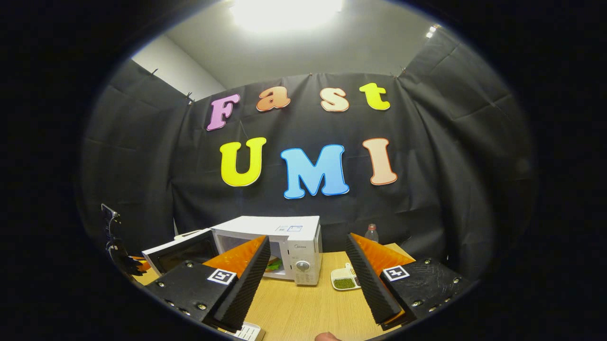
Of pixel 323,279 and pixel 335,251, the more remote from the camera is pixel 335,251.
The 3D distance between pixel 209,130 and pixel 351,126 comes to 38.0 inches.
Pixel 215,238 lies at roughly 17.8 inches from the camera.
